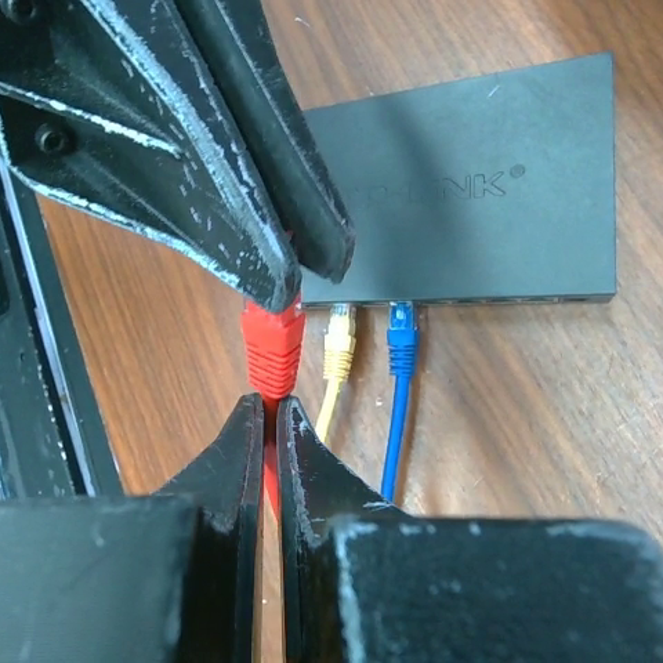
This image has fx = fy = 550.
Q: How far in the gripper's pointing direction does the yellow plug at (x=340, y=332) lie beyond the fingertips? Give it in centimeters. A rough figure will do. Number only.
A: 9
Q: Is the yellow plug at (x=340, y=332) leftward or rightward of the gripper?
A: right
